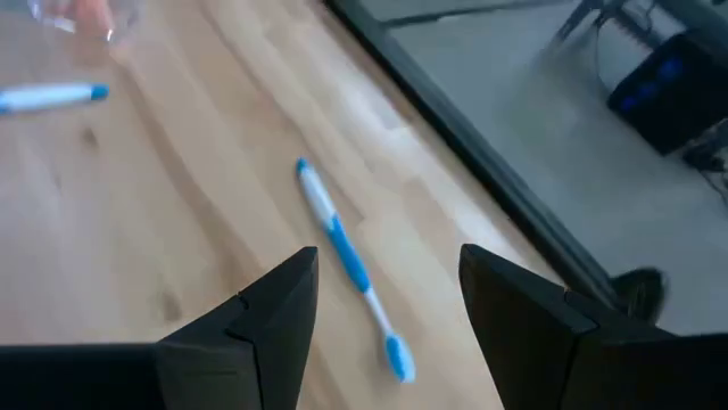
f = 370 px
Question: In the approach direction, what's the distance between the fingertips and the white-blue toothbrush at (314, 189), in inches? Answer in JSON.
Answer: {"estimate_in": 7.1}

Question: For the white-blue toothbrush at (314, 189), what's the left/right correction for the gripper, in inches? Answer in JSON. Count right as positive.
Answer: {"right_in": -1.9}

